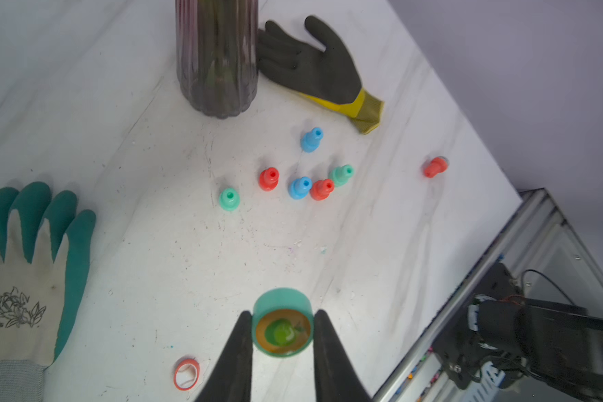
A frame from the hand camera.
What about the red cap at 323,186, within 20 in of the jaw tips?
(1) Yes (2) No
1

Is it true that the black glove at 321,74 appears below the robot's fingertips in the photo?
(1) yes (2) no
2

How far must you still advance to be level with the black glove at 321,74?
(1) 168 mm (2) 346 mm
2

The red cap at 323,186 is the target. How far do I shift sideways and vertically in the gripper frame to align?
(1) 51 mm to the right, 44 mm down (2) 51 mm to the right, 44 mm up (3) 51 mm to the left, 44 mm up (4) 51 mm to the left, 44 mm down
1

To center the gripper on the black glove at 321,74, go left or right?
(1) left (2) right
2

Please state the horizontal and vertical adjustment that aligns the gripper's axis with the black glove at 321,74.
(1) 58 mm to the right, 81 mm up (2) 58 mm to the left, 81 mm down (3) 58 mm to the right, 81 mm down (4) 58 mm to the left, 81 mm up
1

